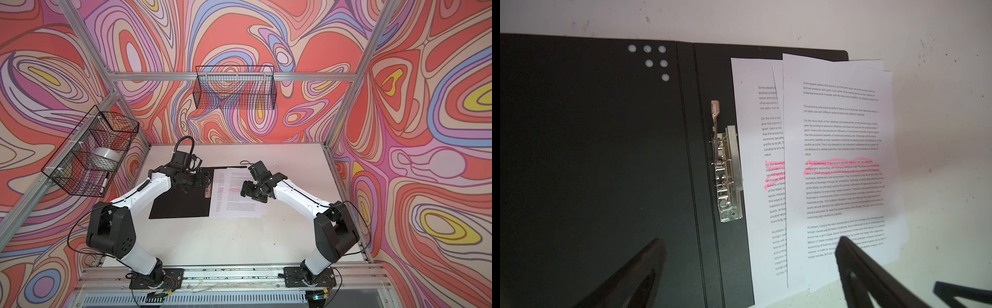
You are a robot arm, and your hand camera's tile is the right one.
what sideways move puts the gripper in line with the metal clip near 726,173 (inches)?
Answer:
It's 0.9 in left.
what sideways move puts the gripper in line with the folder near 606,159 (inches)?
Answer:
It's 5.7 in left.
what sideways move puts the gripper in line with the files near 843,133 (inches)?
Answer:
It's 6.0 in right.
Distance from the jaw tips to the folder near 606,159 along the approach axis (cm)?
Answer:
I'd say 9.6 cm.
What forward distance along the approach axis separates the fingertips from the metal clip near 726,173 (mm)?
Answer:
117 mm ahead.
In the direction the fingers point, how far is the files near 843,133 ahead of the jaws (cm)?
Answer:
Around 18.8 cm forward.
